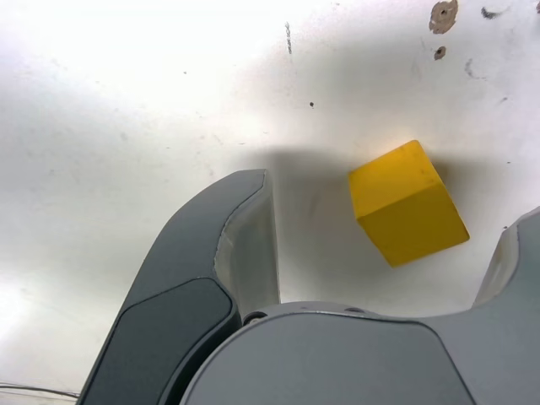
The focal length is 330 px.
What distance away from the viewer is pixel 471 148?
168 mm

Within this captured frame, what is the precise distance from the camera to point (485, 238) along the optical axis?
8.02 inches

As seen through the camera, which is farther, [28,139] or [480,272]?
[480,272]

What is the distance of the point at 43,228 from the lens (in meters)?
0.23

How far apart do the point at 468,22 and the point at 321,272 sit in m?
0.17

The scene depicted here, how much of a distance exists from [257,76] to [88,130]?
3.97 inches

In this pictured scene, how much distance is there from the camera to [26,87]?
0.559 feet

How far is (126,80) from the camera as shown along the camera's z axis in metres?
0.16

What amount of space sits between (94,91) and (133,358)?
0.15 m

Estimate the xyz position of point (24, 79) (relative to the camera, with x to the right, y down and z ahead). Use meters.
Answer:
(-0.125, -0.063, 0.168)

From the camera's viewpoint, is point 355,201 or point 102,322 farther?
point 102,322

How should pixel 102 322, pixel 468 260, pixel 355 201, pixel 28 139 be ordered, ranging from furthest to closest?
pixel 102 322
pixel 468 260
pixel 28 139
pixel 355 201

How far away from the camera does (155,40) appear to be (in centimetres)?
15.1

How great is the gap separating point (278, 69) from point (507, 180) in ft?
0.45

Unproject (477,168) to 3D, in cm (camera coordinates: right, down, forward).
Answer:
(11.2, -1.9, 17.5)

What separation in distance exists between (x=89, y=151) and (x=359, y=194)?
0.15 meters

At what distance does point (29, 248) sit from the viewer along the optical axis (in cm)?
25.0

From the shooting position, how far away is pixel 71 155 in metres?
0.19

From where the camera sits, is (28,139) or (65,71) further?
(28,139)

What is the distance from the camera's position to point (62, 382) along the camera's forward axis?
0.40 metres

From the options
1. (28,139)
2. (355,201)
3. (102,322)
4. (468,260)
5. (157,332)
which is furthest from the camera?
(102,322)

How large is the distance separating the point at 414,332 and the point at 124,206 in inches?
7.85

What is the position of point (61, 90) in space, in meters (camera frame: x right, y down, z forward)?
(-0.107, -0.058, 0.170)
